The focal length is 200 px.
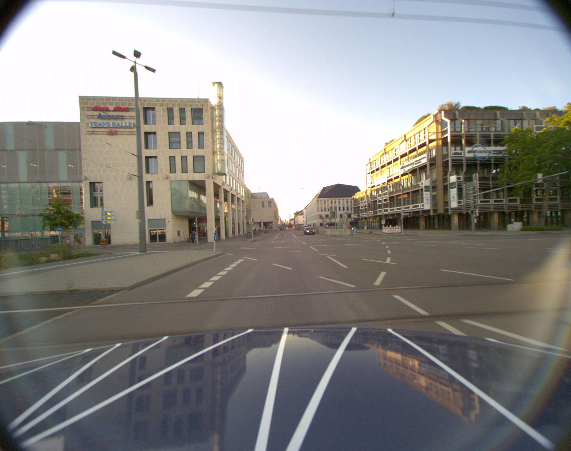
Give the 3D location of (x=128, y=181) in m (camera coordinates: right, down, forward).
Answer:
(-22.38, -6.62, 28.46)

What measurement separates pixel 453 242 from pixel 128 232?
37777 mm

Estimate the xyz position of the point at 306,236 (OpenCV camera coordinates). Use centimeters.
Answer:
(308, 139, 3113)

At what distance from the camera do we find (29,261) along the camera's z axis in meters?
11.6

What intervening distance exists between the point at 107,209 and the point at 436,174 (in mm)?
52321

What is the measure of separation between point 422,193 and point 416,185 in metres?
2.24

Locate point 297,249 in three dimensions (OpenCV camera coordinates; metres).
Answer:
(0.90, 1.71, 15.91)

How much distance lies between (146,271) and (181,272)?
125 centimetres

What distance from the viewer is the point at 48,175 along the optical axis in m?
27.8

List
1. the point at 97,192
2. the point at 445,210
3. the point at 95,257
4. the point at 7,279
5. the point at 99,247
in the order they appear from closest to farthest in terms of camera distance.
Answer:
the point at 7,279, the point at 95,257, the point at 99,247, the point at 97,192, the point at 445,210

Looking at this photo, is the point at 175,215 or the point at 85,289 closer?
the point at 85,289

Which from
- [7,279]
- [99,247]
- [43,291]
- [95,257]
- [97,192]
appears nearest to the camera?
[43,291]

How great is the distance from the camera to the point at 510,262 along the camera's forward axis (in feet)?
25.0

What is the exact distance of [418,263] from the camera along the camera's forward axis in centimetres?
818

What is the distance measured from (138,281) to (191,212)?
86.8ft

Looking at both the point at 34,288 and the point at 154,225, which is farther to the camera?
the point at 154,225

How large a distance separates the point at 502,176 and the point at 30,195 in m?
66.0

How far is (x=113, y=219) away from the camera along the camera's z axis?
25.9m

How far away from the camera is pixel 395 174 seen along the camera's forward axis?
43672 millimetres

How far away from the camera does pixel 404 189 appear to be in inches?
1700

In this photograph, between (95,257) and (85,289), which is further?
(95,257)

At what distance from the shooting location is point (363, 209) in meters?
73.1

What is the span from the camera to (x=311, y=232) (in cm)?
3884
